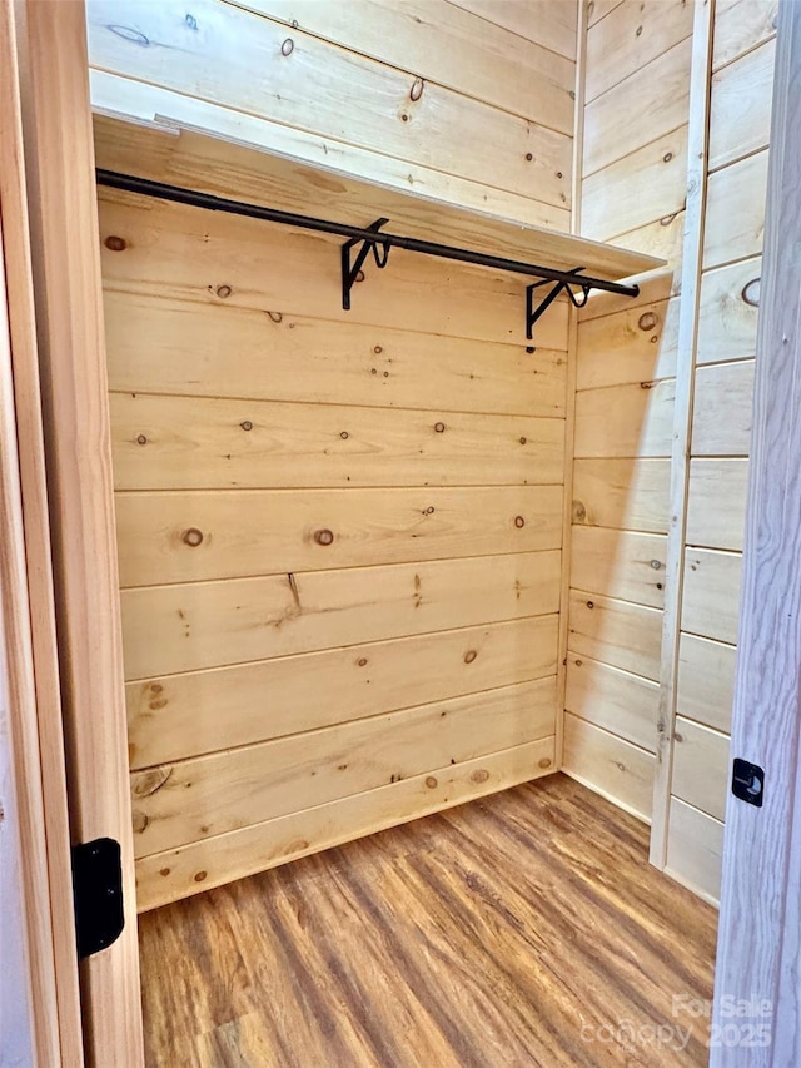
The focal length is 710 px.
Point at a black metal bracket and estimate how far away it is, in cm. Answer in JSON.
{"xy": [98, 894], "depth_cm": 61.3}
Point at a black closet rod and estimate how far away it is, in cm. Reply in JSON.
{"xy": [352, 232], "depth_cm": 147.9}
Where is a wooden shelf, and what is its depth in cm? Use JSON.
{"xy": [303, 184], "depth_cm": 135.2}
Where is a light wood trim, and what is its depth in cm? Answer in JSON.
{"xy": [567, 517], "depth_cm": 203.6}
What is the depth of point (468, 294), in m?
1.788
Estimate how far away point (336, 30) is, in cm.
153.0
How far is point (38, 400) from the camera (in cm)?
56.1
